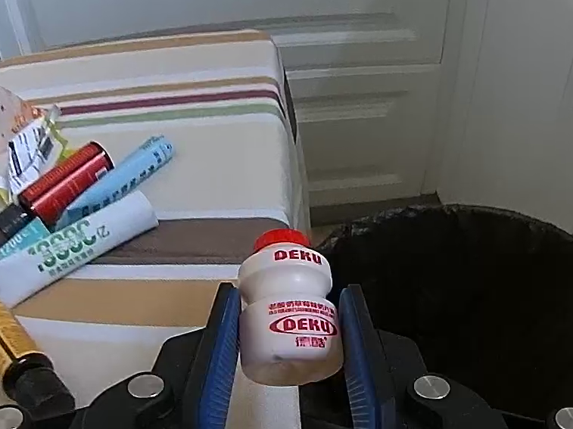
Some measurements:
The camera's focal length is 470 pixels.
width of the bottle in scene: 23 mm
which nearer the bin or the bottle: the bottle
